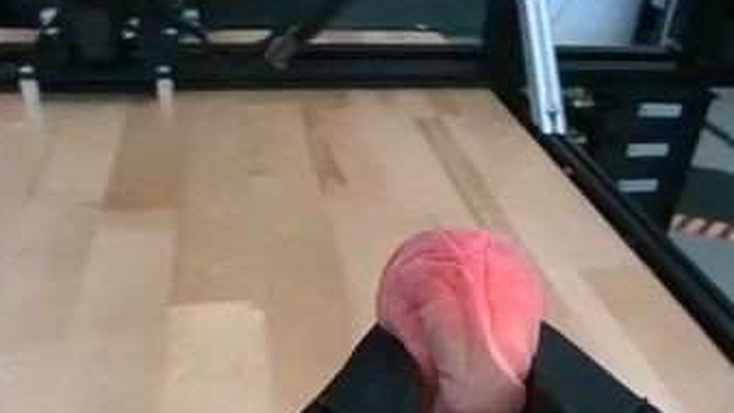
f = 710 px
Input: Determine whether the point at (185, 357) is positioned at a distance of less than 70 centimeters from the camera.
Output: Yes.
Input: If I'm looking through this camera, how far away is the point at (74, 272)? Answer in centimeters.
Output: Approx. 38.8 centimeters.
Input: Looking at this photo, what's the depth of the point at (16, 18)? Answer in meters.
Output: Approx. 0.903 meters.
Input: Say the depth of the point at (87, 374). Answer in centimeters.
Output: Approx. 32.1 centimeters.
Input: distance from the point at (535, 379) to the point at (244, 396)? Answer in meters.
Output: Approx. 0.252 meters.
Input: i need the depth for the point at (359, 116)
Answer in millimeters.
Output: Approx. 599 millimeters.
